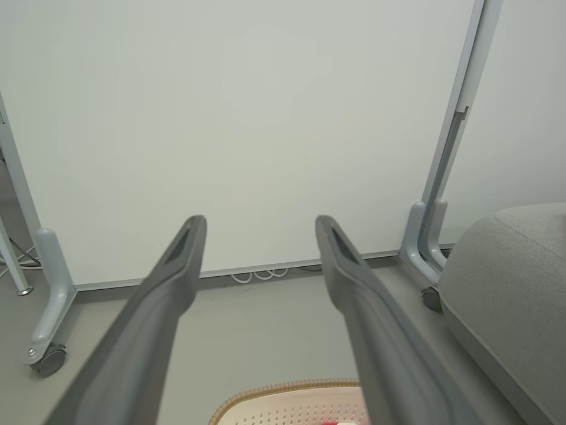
distance camera to the spot at pixel [124, 60] (centimeters) = 50.8
distance camera to the spot at pixel [522, 377] (centimeters) = 48.7
distance camera to the spot at pixel [321, 63] (centimeters) = 60.0
distance camera to the spot at pixel [62, 84] (centimeters) = 49.9
distance camera to the spot at pixel [492, 350] (centimeters) = 54.8
distance camera to the spot at pixel [471, 282] (centimeters) = 59.2
viewer distance to the spot at pixel [558, 216] (centimeters) = 53.7
3D dist the spot at pixel [62, 84] to the spot at pixel [522, 377] (centimeters) = 95.5
